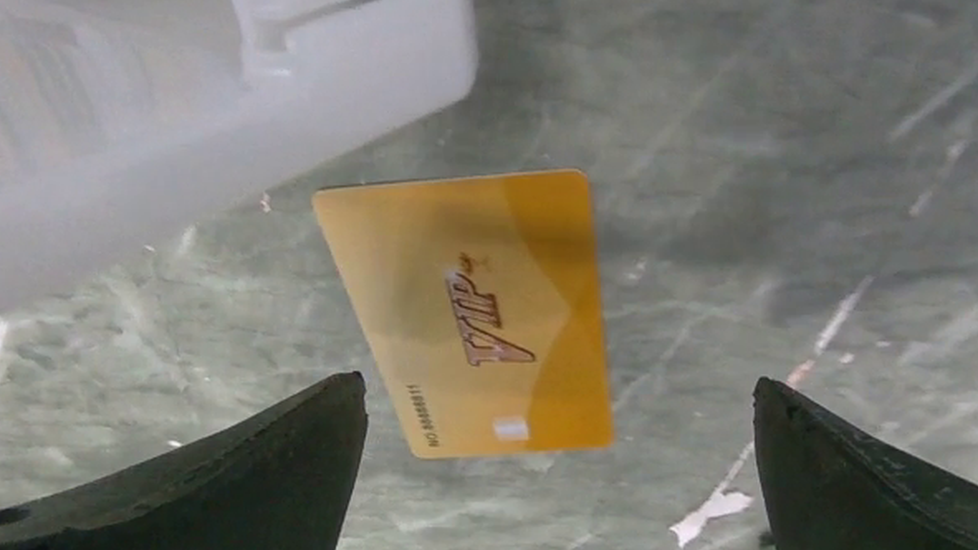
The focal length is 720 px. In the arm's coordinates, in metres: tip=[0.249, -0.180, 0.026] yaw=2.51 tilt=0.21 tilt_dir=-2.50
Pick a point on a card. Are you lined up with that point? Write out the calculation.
Card: at (462, 252)
Going straight down, the gripper lands at: (554, 332)
Error right in the picture ≈ -0.018 m
Error up in the picture ≈ 0.023 m
Picture right, in the arm's axes = (cos(yaw), sin(yaw)) = (cos(2.51), sin(2.51)) = (-0.807, 0.590)
Picture up, in the arm's axes = (-sin(yaw), cos(yaw)) = (-0.590, -0.807)
Move = error right * picture right + error up * picture up = -0.018 * (-0.807, 0.590) + 0.023 * (-0.590, -0.807) = (0.001, -0.029) m
Target = tip + move = (0.249, -0.180) + (0.001, -0.029) = (0.250, -0.209) m
Length of the move = sqrt(0.001^2 + (-0.029)^2) = 0.029 m
Lined up (within 0.02 m)? 0.029 >= 0.02, so no
